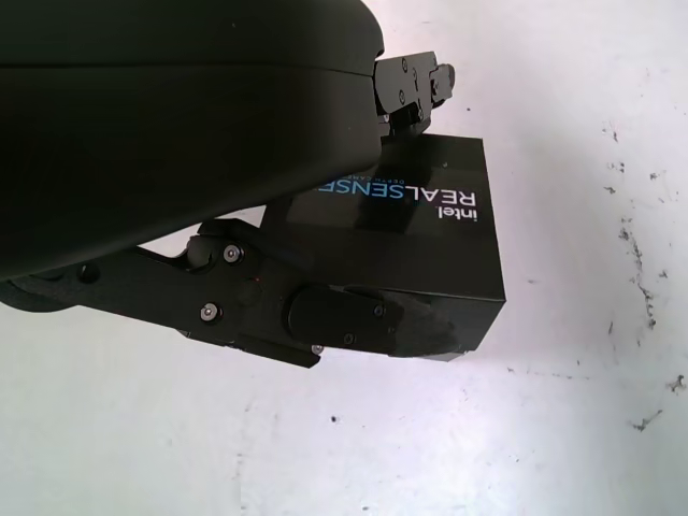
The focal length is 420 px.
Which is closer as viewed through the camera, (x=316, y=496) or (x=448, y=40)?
(x=316, y=496)

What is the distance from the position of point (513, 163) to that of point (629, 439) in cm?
15.6

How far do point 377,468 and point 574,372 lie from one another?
0.110 m

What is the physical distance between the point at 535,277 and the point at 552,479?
99 millimetres

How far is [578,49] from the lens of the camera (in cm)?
27.3

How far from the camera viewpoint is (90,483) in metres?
0.198

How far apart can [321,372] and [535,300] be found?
0.119 metres

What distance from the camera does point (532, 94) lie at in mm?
265

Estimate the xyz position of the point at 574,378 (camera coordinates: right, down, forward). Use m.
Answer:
(0.117, 0.064, 0.212)

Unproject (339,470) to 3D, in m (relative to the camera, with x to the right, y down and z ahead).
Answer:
(-0.002, 0.103, 0.199)

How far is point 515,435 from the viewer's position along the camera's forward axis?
0.668 feet

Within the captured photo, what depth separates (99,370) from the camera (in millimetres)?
214

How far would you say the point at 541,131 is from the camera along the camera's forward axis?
0.843 ft

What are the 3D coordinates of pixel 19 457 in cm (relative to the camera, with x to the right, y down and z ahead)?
(-15.5, 9.8, 20.1)

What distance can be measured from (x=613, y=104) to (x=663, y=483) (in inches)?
8.35

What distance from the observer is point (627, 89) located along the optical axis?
26.4 cm

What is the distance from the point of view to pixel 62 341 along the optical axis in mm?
218

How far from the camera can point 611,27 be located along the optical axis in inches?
10.87
